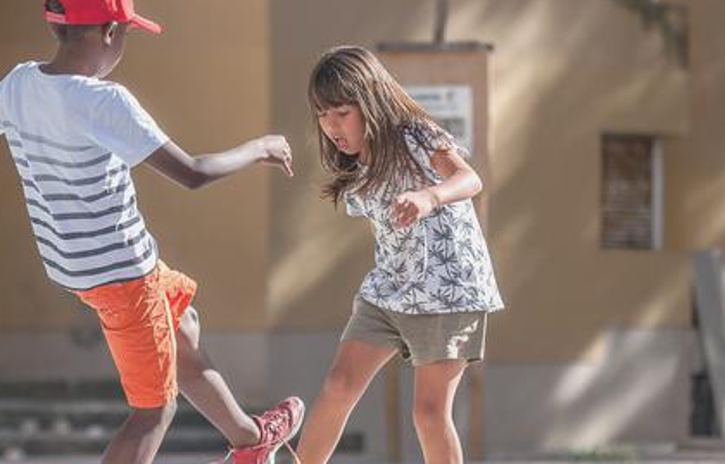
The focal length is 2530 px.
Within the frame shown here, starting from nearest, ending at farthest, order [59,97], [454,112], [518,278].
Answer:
[59,97], [454,112], [518,278]

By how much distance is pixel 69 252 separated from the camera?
753 cm

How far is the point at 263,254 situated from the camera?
18419mm

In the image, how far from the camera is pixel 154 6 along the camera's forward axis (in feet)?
61.2

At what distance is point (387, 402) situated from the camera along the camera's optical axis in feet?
53.3

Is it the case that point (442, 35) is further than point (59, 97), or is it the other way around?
point (442, 35)

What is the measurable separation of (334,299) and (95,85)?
1110 centimetres

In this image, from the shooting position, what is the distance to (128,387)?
25.1ft

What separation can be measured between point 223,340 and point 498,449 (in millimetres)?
2245

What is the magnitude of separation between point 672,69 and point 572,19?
1.10 metres

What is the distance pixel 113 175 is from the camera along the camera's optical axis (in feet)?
24.8

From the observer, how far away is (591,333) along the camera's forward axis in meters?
19.6

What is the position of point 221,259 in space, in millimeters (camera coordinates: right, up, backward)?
(-1028, -202, -18522)

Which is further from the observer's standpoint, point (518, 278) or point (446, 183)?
point (518, 278)

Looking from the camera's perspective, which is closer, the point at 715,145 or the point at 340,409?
the point at 340,409

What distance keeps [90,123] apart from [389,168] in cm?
99

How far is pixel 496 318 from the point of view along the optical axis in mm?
19131

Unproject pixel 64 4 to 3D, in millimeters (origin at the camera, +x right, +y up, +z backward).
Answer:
(-893, 684, -7624)

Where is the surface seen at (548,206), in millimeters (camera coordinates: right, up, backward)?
(1424, 199, -19375)

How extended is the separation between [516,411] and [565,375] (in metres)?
0.51

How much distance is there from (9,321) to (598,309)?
4.53m

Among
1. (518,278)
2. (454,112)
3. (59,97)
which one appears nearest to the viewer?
(59,97)

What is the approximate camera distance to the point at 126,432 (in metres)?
7.67
